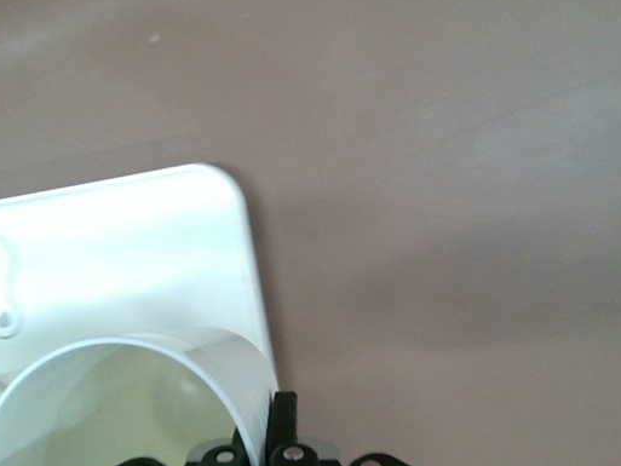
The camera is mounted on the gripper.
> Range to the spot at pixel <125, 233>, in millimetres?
Around 331 mm.
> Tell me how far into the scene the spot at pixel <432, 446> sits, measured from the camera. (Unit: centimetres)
Around 32.3 cm.
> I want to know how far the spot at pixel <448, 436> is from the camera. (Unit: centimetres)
Around 32.1 cm.
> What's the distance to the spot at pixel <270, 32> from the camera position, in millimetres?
Around 308 mm.
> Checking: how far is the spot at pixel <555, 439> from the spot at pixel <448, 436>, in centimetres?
Around 7.0 cm.
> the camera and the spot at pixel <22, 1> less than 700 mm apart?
Yes.
